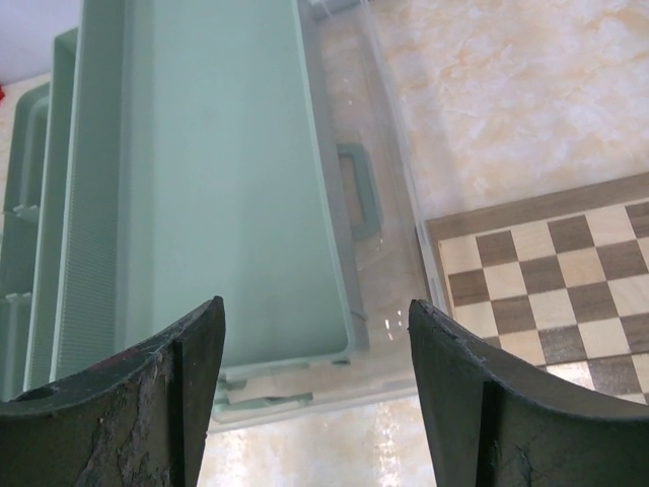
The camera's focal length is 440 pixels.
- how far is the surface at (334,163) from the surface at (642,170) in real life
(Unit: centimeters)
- 31.6 centimeters
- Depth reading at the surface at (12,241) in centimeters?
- 47.7 centimeters
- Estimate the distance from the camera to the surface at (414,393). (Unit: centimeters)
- 40.1 centimeters
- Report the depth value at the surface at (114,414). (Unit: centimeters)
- 6.9 centimeters
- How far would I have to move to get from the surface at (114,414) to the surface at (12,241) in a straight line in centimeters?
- 51.1 centimeters
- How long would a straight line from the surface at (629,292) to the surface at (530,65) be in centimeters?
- 25.2 centimeters
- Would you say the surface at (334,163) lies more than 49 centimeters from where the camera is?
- no
